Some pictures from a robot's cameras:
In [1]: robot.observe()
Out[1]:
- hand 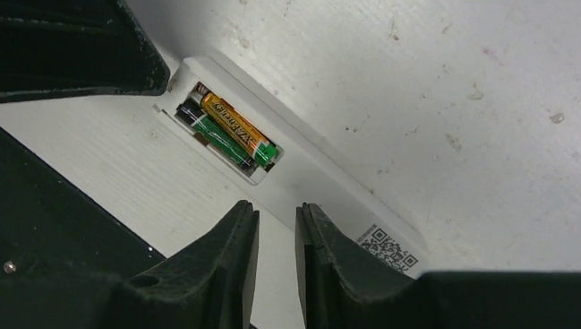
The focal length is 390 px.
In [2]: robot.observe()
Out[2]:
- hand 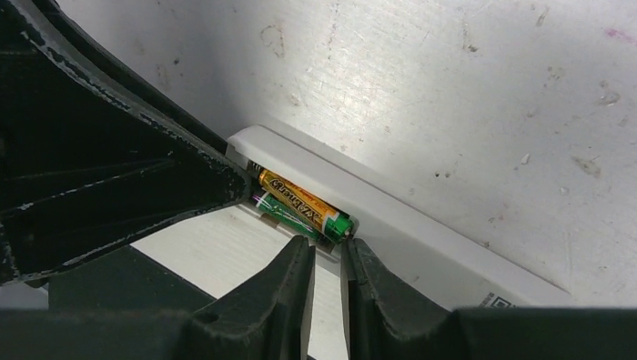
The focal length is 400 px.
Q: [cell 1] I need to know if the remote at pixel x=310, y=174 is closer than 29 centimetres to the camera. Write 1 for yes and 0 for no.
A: 1
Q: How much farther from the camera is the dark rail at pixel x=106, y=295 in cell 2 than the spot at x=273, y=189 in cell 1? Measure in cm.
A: 7.9
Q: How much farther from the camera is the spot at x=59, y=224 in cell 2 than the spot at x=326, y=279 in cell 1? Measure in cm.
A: 3.8
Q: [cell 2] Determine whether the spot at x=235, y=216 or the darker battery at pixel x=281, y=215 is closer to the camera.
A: darker battery at pixel x=281, y=215
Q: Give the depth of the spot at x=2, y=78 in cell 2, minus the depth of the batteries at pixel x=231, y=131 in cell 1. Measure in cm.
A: -8.3
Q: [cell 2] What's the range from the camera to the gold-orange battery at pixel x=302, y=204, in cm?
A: 15.2
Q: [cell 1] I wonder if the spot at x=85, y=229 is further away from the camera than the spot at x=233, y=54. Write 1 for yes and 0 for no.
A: 1
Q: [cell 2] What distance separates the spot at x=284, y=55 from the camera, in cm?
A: 15.6
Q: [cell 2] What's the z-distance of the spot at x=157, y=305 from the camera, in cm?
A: 24.7
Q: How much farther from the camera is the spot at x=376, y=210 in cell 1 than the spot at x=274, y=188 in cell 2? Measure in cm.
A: 2.7
